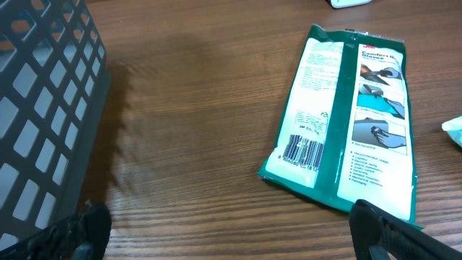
Operator: How far is the teal-edged packet at x=341, y=159 from where the fingertips are? Reply in plain English.
Robot: About 6.7 inches.
Operator: vertical offset, wrist-cam image, gripper line to the teal basket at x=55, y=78
Reply in plain English.
Robot: Move 0.9 inches up.
Operator: What's the lateral misalignment of the teal basket relative to the jaws? Reply in plain English.
Robot: My estimate is 6.2 inches to the left.
Operator: What's the approach distance from the fingertips to the teal basket? Reply in plain English.
Robot: Still 5.3 inches.
